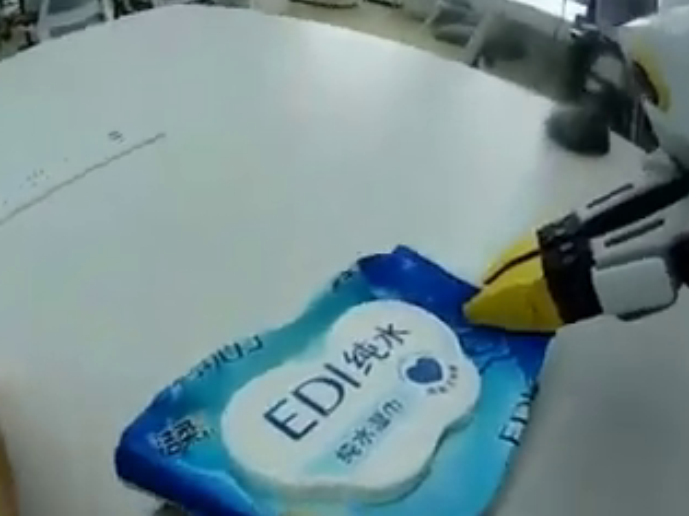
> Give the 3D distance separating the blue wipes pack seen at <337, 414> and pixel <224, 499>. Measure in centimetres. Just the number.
5.1
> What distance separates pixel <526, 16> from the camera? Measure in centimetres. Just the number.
160.0
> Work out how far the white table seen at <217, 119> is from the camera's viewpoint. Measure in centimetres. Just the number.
41.2
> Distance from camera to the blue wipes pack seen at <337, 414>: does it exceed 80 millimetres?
yes
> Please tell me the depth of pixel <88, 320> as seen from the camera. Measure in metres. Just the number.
0.224
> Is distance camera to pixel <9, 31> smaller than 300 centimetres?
yes
